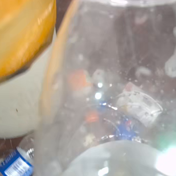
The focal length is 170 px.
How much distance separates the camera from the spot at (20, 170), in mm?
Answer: 337 millimetres
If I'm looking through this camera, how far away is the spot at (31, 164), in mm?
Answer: 345 millimetres
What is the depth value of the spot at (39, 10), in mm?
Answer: 183 millimetres
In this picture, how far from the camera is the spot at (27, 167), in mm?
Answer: 341 millimetres
